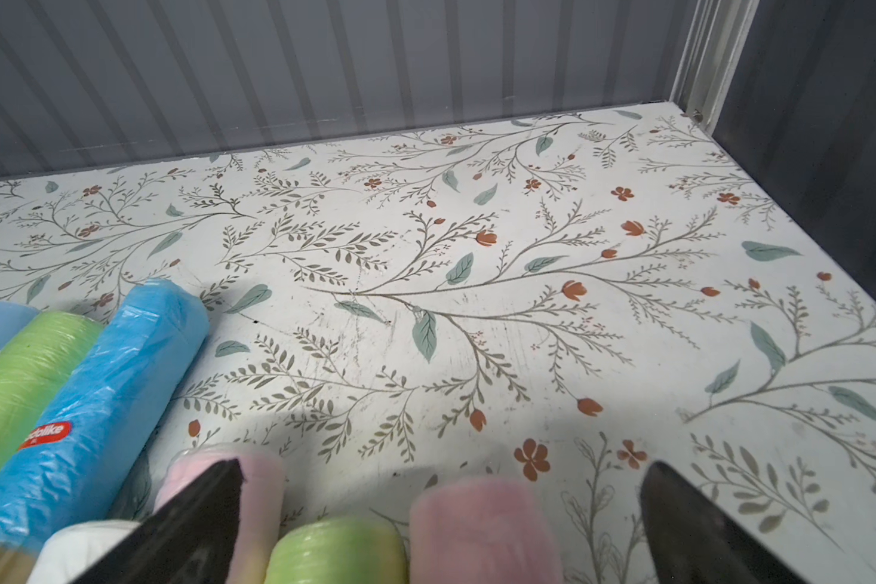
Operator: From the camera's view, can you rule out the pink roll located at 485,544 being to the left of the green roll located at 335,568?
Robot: yes
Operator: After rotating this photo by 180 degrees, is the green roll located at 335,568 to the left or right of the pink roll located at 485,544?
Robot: right
